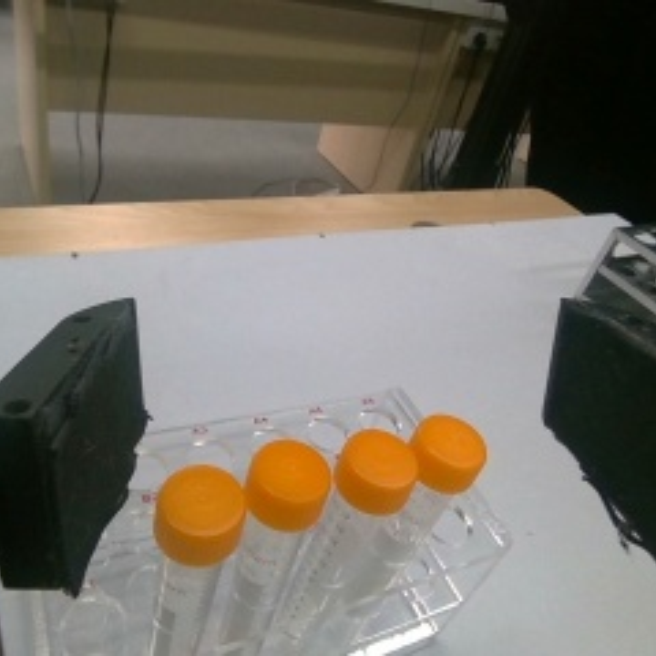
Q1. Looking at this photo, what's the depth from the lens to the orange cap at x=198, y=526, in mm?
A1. 130 millimetres

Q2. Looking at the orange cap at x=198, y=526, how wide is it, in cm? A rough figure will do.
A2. 2 centimetres

